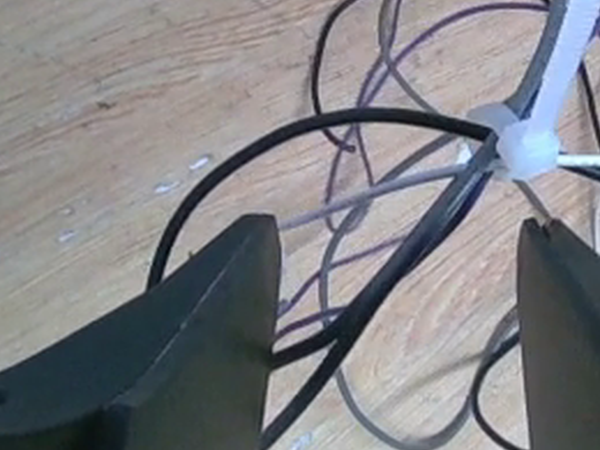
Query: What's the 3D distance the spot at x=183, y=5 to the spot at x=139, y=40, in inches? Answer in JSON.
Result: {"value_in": 0.9}
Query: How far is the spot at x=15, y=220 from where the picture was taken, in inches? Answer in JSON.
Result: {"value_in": 12.9}
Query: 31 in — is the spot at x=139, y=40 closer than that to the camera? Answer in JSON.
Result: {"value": true}
